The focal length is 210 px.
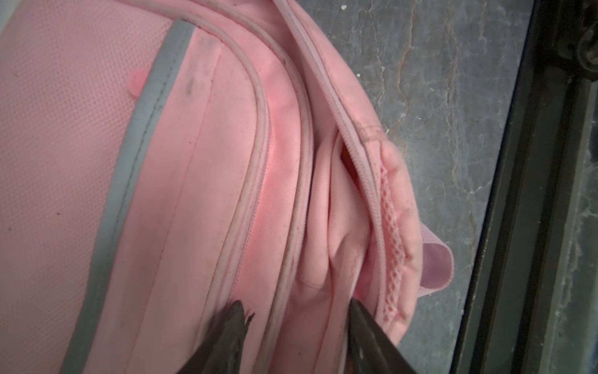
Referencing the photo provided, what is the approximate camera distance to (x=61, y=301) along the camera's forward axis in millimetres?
96

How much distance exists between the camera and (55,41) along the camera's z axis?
0.315 feet

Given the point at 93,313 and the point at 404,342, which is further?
the point at 404,342

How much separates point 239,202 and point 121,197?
5.3cm

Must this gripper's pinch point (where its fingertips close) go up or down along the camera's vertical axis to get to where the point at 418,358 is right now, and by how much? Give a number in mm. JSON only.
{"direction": "down", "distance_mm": 65}

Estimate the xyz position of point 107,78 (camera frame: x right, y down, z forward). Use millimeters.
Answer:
(-89, -49, 98)

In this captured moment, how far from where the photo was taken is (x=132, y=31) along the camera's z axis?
102 mm

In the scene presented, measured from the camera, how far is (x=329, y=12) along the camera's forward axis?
0.580 ft

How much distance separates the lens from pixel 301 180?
10.2 cm

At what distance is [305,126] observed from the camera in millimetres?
106

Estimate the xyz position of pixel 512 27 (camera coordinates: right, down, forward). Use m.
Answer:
(0.188, -0.133, 0.182)

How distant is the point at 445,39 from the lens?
0.179m

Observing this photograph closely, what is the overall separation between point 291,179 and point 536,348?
22.2 cm

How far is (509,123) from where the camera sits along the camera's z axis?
0.570ft

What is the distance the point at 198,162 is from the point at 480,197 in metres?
0.205

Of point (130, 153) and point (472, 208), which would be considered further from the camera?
point (472, 208)

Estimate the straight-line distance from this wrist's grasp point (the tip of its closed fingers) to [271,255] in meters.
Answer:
0.025

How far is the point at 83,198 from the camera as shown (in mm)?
95

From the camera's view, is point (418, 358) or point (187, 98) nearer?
point (187, 98)

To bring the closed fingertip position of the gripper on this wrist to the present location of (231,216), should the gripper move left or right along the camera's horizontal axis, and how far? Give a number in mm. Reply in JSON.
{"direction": "left", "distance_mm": 29}

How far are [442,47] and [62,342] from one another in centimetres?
30.3

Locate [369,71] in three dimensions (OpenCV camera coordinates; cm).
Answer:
(6.0, -9.2, 17.3)

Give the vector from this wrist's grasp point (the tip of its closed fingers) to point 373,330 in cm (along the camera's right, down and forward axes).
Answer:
(2.7, -0.5, -2.2)

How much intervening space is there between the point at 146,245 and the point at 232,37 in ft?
0.344

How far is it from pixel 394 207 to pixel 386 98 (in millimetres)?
121
